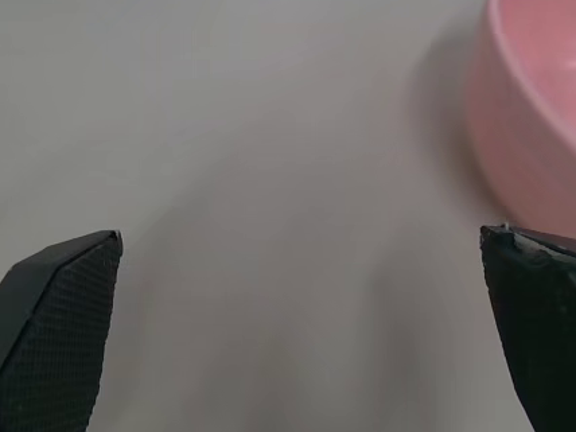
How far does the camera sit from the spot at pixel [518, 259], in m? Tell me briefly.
The camera is separated from the spot at pixel [518, 259] by 0.089 m.

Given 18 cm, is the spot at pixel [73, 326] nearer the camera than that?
yes

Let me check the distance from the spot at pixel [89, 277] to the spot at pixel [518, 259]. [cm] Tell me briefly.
Between the spot at pixel [89, 277] and the spot at pixel [518, 259], the distance is 7.0 cm.

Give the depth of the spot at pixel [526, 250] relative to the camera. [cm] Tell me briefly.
In this image, the depth of the spot at pixel [526, 250] is roughly 8.8 cm.

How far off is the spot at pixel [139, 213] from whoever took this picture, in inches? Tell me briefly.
Relative to the camera, the spot at pixel [139, 213] sits at a depth of 6.2 in.

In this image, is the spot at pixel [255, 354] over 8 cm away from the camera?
yes

